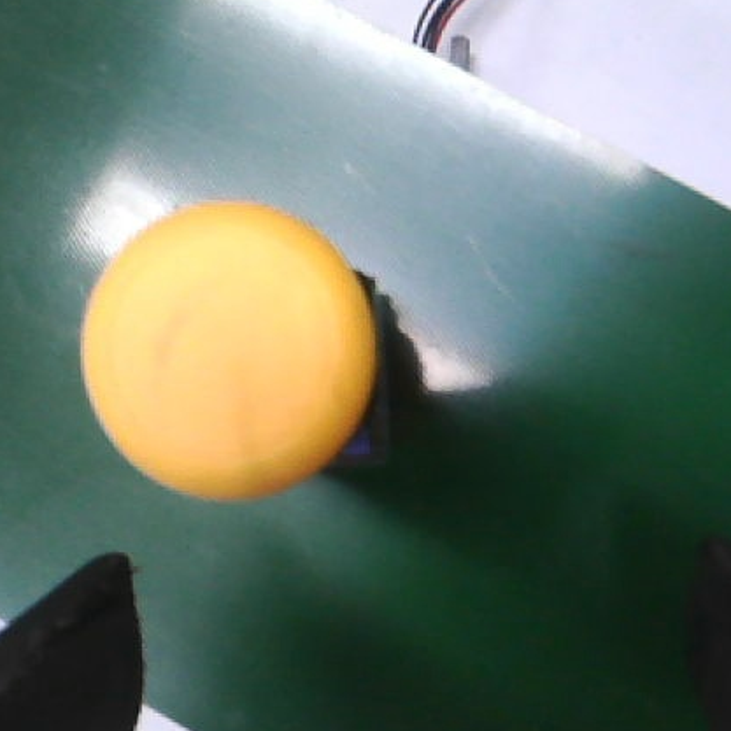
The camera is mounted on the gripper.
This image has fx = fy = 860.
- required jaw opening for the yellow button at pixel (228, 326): 37 mm.
